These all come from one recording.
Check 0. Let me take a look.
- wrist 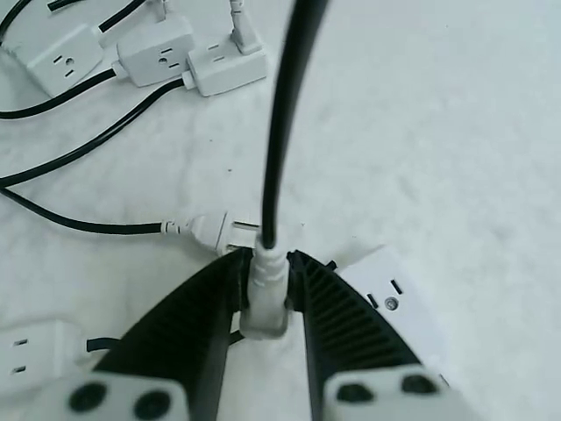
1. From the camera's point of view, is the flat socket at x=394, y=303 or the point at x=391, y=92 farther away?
point at x=391, y=92
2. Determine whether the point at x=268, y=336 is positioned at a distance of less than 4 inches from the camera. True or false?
False
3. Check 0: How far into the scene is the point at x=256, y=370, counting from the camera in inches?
7.0
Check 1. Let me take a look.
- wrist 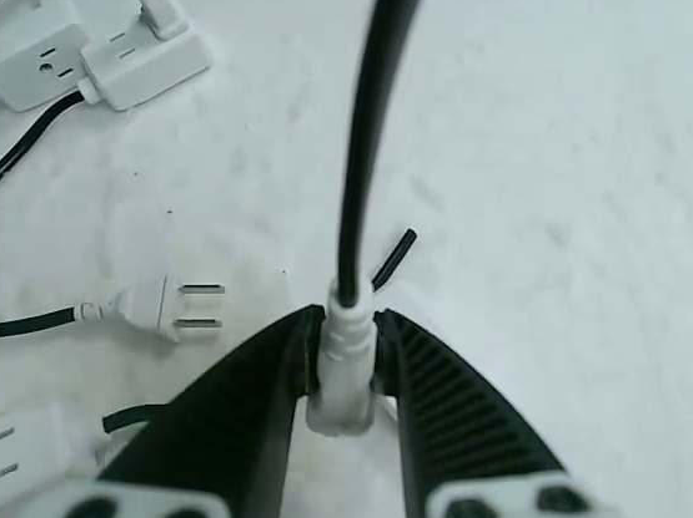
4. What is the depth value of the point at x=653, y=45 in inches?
8.7
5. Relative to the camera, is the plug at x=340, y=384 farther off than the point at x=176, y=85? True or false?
False
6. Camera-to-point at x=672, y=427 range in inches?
6.4
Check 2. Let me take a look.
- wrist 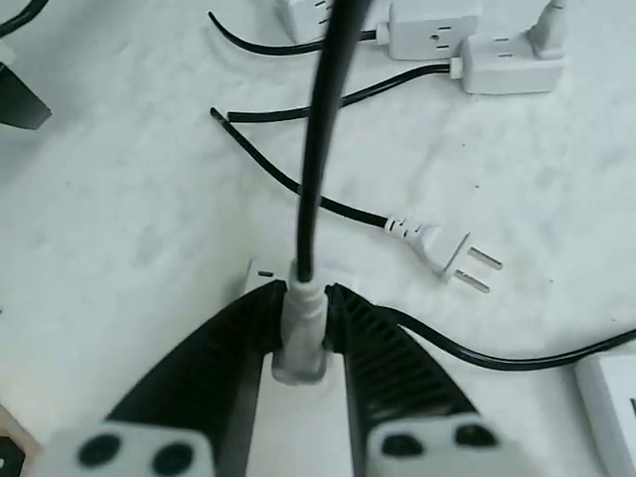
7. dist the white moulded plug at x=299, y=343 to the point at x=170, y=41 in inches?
9.8
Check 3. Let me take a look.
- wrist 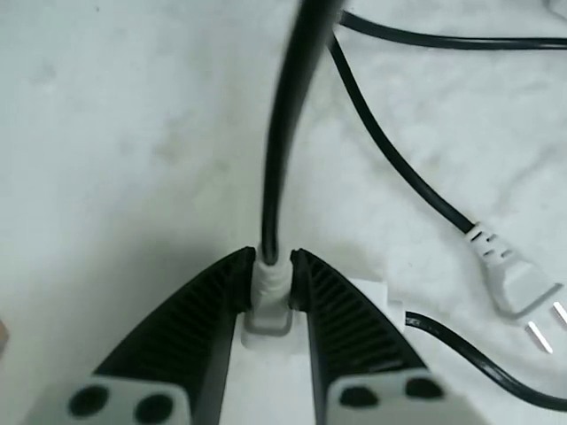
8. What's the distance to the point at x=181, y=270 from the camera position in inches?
5.8
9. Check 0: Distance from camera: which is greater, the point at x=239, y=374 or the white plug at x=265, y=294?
point at x=239, y=374
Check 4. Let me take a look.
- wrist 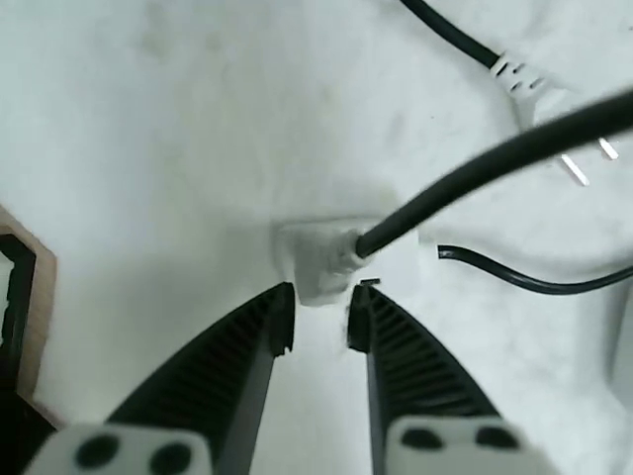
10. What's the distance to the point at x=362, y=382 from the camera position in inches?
6.9
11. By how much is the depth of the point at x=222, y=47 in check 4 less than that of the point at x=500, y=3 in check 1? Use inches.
3.3
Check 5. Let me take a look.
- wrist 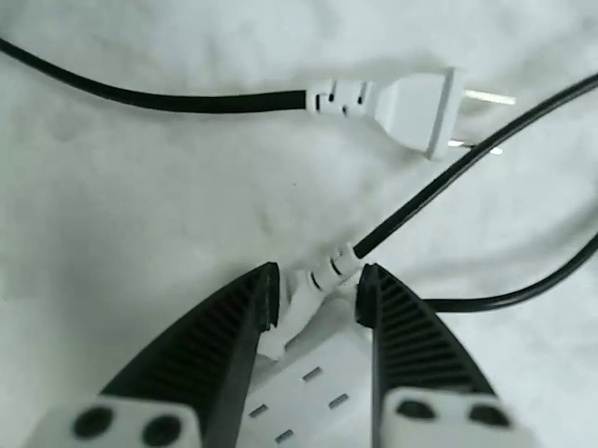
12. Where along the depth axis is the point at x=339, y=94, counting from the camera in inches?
4.4
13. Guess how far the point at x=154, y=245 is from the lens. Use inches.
5.4
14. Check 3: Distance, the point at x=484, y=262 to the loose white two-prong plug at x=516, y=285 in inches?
0.5
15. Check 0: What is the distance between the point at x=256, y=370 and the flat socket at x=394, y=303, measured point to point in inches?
2.7
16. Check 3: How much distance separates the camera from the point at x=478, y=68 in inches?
6.2
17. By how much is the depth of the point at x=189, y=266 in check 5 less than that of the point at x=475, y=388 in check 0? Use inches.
1.1
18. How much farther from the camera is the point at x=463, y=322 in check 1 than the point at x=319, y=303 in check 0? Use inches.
3.0
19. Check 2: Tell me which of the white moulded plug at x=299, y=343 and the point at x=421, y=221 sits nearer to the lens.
white moulded plug at x=299, y=343
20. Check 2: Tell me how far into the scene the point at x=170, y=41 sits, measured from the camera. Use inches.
11.6
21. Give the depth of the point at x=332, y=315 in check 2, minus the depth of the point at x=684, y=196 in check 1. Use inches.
-2.6
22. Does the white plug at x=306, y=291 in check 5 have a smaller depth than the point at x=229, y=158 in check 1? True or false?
True
